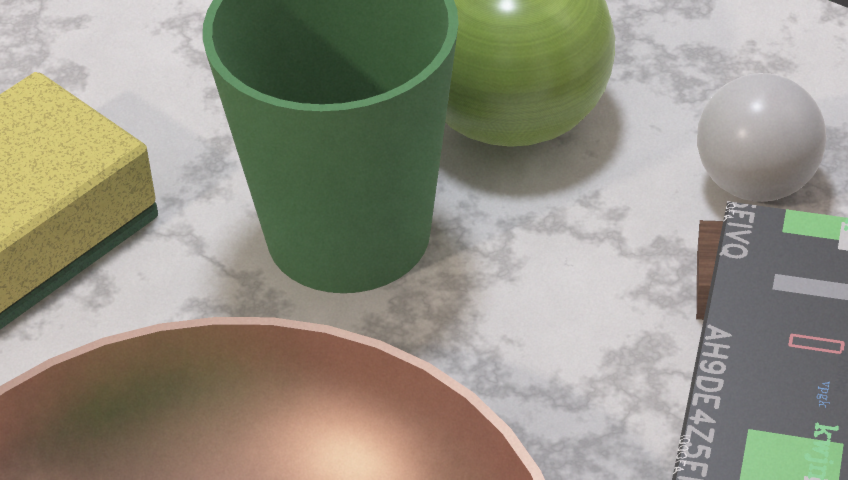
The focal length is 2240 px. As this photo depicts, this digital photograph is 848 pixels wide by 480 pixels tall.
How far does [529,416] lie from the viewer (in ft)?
2.29

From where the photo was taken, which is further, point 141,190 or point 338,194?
point 141,190

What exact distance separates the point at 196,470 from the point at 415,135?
12.1 centimetres

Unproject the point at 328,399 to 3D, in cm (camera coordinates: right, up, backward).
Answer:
(-2.8, -4.8, -66.8)

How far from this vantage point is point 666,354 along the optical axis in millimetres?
712

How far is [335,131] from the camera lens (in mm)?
669

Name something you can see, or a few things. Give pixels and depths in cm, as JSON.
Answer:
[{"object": "cup", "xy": [340, 158], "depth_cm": 67.9}]

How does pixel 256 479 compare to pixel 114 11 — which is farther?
pixel 114 11

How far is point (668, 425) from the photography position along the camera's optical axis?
69.2cm

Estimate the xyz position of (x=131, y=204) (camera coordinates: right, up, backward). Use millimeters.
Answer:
(-98, 12, -748)

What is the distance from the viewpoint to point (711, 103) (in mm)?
743

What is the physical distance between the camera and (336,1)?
72.6 centimetres

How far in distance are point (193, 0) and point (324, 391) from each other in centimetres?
22.8

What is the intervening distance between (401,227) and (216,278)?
2.69 inches

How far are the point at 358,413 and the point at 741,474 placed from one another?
0.26m

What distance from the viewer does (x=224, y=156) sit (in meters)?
0.78

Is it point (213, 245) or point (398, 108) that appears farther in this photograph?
point (213, 245)

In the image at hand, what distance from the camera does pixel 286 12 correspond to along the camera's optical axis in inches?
28.48
